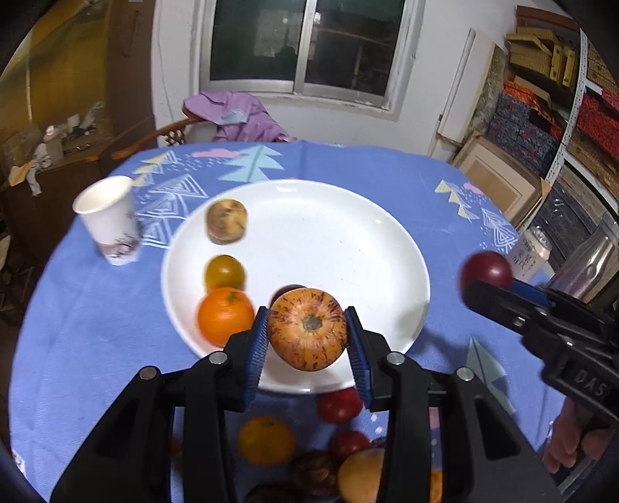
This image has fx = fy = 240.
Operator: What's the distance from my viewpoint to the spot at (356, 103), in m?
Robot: Its depth is about 1.141 m.
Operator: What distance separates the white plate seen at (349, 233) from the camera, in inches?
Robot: It's roughly 11.2 in from the lens.
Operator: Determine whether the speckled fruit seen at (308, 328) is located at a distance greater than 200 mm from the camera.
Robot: no
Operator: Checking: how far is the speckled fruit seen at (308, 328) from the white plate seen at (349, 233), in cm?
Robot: Approximately 20.0 cm.
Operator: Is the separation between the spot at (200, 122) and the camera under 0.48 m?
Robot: no
